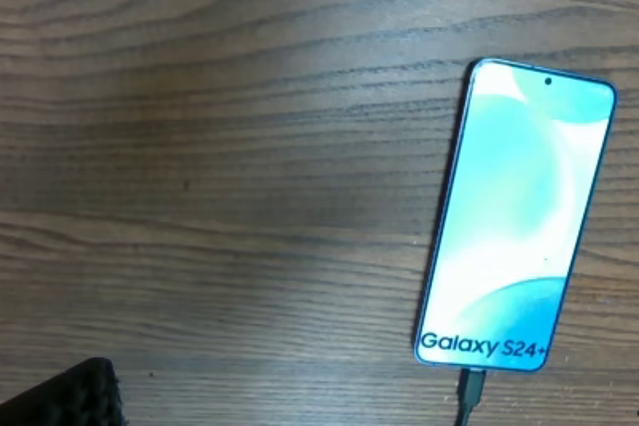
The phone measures 0.074 m across.
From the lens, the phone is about 0.248 m away.
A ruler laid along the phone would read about 0.156 m.
